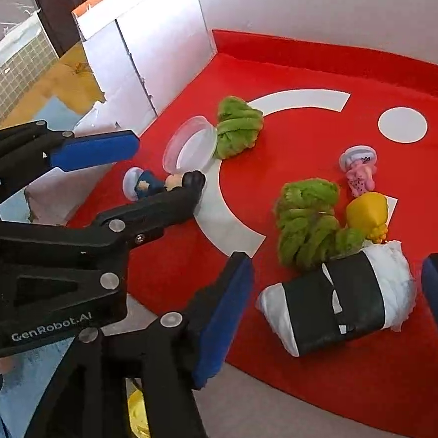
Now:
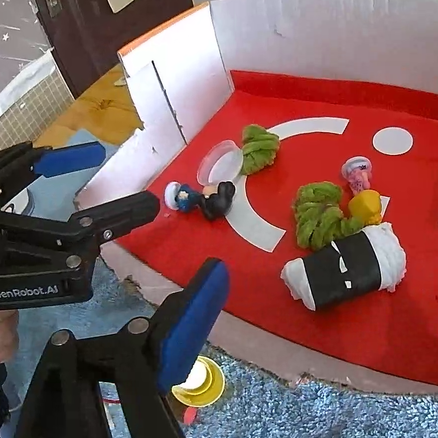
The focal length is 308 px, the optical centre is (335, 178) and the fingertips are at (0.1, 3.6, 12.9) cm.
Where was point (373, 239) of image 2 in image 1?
[377, 264]
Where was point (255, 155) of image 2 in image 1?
[232, 136]
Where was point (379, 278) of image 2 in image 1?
[382, 317]
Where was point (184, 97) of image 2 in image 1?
[154, 62]
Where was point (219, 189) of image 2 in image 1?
[183, 181]
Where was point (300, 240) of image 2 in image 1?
[283, 258]
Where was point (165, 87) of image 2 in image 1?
[131, 50]
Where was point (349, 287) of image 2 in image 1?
[344, 332]
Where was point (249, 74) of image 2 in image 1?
[234, 35]
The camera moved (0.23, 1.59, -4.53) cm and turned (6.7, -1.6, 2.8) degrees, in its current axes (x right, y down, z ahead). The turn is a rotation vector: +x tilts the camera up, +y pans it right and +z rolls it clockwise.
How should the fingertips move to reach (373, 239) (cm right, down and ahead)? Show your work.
Match in image 1: (377, 264)
Lens distortion: small
Without the rotation = (377, 264) rotated by (-6.7, 1.6, -2.8) degrees = (393, 302)
Parallax in y = 302 - 239 = 63 px
Pixels from centre = 302 - 178 = 124 px
Depth = (focal length * move down - pixels from centre * move ahead) / parallax = (308 * 1.59 - 124 * (-4.53)) / 63 = (489.72 - (-561.72)) / 63 = 1051.44 / 63 = 16.7 cm
Right of the camera = (x - centre x) * depth / focal length = (373 - 335) * 16.7 / 308 = 2.1 cm
Down from the camera = (y - centre y) * depth / focal length = (239 - 178) * 16.7 / 308 = 3.3 cm
From the fingertips = (right, down, depth) - fingertips = (2.1, 3.3, 16.7) - (0.1, 3.6, 12.9) = (2.0, -0.3, 3.8) cm
Between the fingers? no
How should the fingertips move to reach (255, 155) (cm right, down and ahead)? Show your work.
Match in image 1: (232, 136)
Lens distortion: small
Without the rotation = (232, 136) rotated by (-6.7, 1.6, -2.8) degrees = (241, 177)
Parallax in y = 177 - 155 = 22 px
Pixels from centre = 177 - 178 = -1 px
Depth = (focal length * move down - pixels from centre * move ahead) / parallax = (308 * 1.59 - (-1) * (-4.53)) / 22 = (489.72 - 4.53) / 22 = 485.19 / 22 = 22.1 cm
Right of the camera: about -5.9 cm
Down from the camera: about -1.7 cm
From the fingertips = (right, down, depth) - fingertips = (-5.9, -1.7, 22.1) - (0.1, 3.6, 12.9) = (-6.0, -5.3, 9.2) cm
Between the fingers? no
